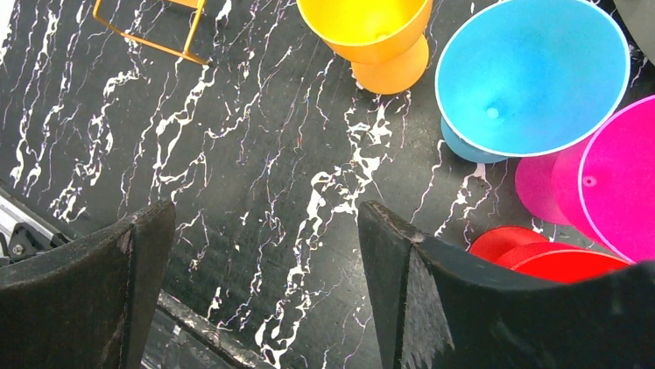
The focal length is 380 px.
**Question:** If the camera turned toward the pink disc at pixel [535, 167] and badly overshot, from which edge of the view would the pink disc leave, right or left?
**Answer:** left

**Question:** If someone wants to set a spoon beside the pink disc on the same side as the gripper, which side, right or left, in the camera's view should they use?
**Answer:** left

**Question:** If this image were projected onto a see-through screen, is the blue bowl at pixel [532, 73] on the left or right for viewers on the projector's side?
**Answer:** right

